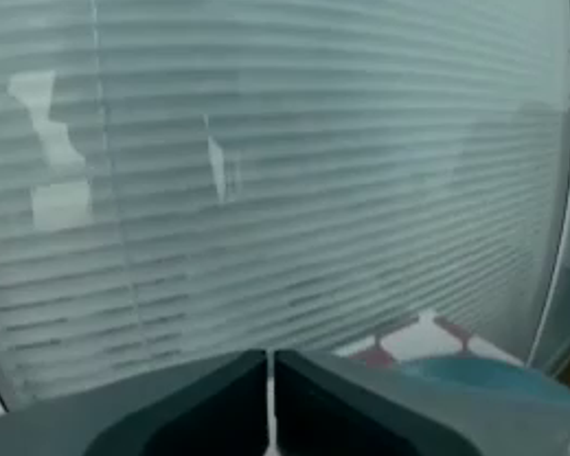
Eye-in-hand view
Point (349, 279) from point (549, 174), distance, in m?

Approx. 0.529 meters.

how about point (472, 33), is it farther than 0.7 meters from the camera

No.

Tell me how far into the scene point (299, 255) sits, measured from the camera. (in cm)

Approx. 36.5 centimeters.

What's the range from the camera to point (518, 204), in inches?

Approx. 21.8 inches.

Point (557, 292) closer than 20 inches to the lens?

No.

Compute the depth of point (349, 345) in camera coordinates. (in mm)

Approx. 407 millimeters.

